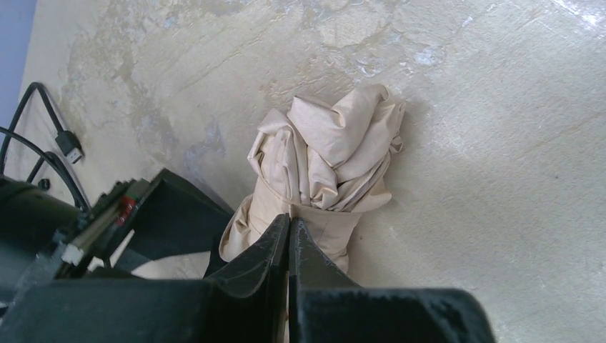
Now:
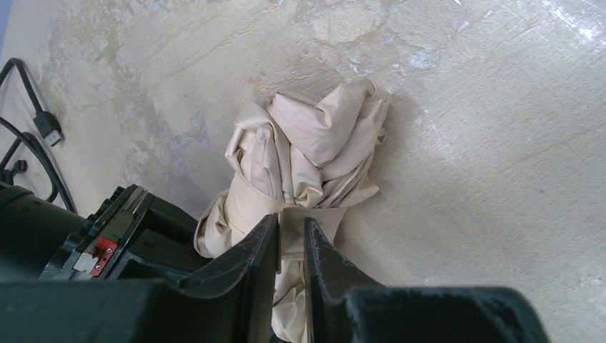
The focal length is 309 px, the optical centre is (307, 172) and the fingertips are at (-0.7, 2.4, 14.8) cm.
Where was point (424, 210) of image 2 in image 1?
[440, 203]
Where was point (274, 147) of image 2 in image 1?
[293, 147]
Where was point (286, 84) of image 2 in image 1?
[296, 89]
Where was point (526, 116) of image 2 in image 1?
[535, 104]
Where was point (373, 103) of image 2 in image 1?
[386, 107]
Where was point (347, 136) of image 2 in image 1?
[361, 138]
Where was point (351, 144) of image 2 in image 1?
[365, 146]
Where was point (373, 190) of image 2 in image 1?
[387, 196]
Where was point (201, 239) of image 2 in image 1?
[225, 245]
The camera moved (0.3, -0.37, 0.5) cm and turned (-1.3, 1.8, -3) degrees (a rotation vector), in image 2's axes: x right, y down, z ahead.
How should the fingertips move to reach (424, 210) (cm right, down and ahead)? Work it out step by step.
Match in image 1: (440, 203)
Lens distortion: small
Without the rotation = (440, 203) rotated by (1.3, -1.8, 3) degrees = (427, 202)
Disparity in y = 202 − 210 = -8 px, too small to triangulate
Depth ≈ 16.5 cm
Right of the camera = (x − centre x) × depth / focal length = (424 − 307) × 16.5 / 309 = 6.2 cm
Down from the camera = (y − centre y) × depth / focal length = (210 − 172) × 16.5 / 309 = 2.0 cm
From the fingertips = (right, down, depth) − fingertips = (6.2, 2.0, 16.5) − (-0.7, 2.4, 14.8) = (6.9, -0.4, 1.7) cm
Between the fingers? no
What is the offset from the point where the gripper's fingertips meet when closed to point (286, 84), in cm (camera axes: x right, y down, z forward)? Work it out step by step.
Match in image 1: (296, 89)
Lens distortion: small
Without the rotation = (296, 89) rotated by (1.3, -1.8, 3) degrees = (291, 81)
Disparity in x = 291 − 286 = 5 px, too small to triangulate
Depth ≈ 20.0 cm
Right of the camera = (x − centre x) × depth / focal length = (286 − 307) × 20.0 / 309 = -1.4 cm
Down from the camera = (y − centre y) × depth / focal length = (84 − 172) × 20.0 / 309 = -5.7 cm
From the fingertips = (right, down, depth) − fingertips = (-1.4, -5.7, 20.0) − (-0.7, 2.4, 14.8) = (-0.7, -8.1, 5.2) cm
Between the fingers? no
